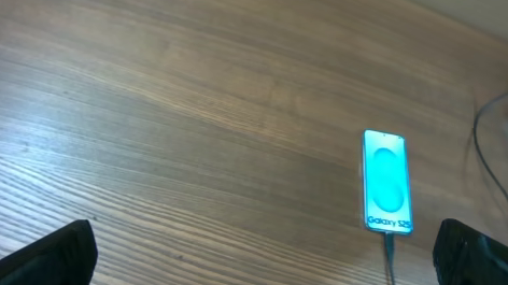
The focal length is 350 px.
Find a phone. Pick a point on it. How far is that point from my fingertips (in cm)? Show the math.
Where the fingertips would meet: pixel (264, 239), depth ≈ 9.5 cm
Phone: pixel (387, 216), depth ≈ 47.3 cm
Ahead = object depth - fingertip depth = 47.3 - 9.5 = 37.8 cm
Right of the fingertips ≈ 16.4 cm
Down from the fingertips ≈ 10.3 cm
Total distance = √(ahead² + right² + down²) = √(37.8² + 16.4² + 10.3²) = 42.5 cm
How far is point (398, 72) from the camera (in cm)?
60.1
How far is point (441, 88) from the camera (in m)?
0.613
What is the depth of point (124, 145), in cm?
42.6
